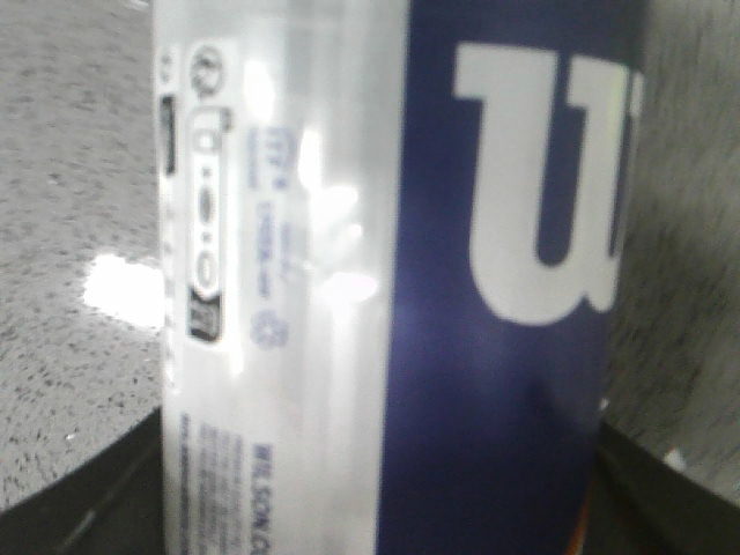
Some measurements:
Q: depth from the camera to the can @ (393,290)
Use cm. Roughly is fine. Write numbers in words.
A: Six centimetres.
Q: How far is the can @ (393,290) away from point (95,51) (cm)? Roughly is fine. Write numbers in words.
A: Eighteen centimetres.
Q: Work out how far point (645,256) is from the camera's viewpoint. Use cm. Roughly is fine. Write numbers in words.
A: Nineteen centimetres.
